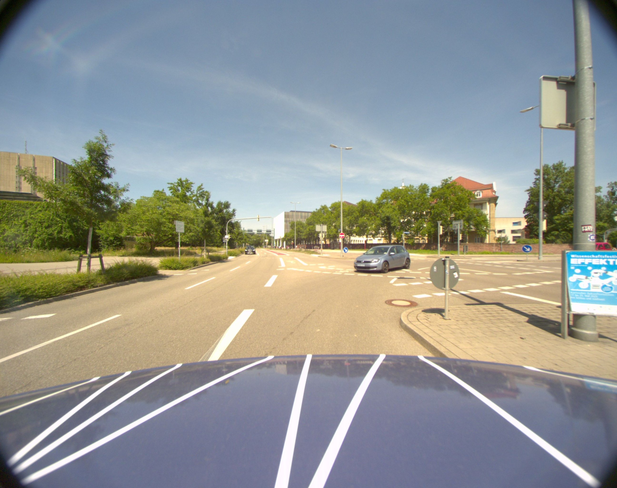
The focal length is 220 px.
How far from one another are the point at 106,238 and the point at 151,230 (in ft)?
33.8

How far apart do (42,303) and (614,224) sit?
268ft

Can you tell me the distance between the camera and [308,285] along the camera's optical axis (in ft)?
30.0

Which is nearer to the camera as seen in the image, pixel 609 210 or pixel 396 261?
pixel 396 261

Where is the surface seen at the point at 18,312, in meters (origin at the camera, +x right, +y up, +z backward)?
(-7.57, -1.71, -5.63)

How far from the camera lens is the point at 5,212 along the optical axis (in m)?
22.4

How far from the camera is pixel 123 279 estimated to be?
9446 mm

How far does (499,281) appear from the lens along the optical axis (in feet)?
29.5

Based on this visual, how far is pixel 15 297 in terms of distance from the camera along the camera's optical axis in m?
5.74

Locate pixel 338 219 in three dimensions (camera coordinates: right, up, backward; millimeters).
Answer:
(10624, 9673, -78705)

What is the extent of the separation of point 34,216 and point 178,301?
29.8m

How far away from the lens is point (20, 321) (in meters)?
5.20

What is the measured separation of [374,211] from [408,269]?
213 feet

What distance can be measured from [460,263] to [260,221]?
24.0 metres

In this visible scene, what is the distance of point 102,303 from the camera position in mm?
6732

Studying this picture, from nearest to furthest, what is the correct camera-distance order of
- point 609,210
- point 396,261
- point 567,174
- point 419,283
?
point 419,283 < point 396,261 < point 609,210 < point 567,174

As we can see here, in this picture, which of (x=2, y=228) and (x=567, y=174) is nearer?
(x=2, y=228)

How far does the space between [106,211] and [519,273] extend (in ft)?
62.0

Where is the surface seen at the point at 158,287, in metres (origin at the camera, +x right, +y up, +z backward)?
(-6.45, -1.75, -9.27)

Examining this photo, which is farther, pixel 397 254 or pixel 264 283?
pixel 397 254

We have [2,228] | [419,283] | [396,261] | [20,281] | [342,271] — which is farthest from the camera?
[2,228]

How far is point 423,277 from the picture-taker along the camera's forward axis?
10584 millimetres

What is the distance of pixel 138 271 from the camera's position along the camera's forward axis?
10439 millimetres
